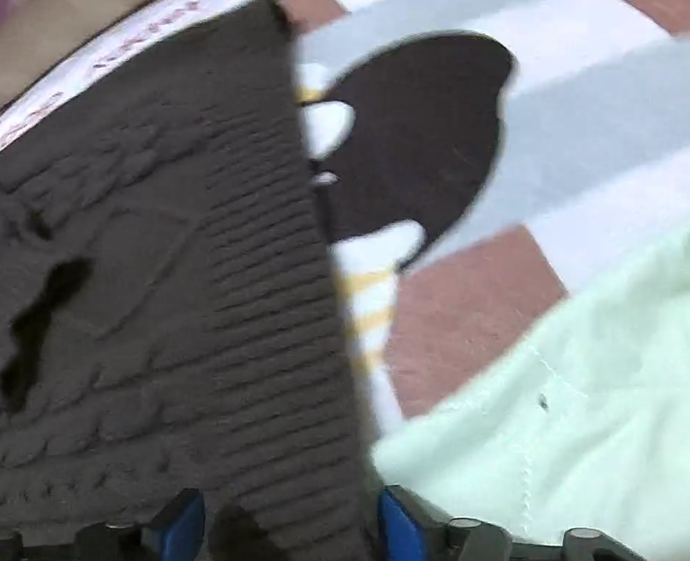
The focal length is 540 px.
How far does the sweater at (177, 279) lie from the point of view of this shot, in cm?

22.3

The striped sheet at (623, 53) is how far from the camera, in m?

0.223

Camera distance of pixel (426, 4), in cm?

29.4

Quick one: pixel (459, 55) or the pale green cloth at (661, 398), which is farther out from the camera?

pixel (459, 55)

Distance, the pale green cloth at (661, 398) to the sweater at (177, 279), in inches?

7.3

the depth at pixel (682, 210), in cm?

17.0

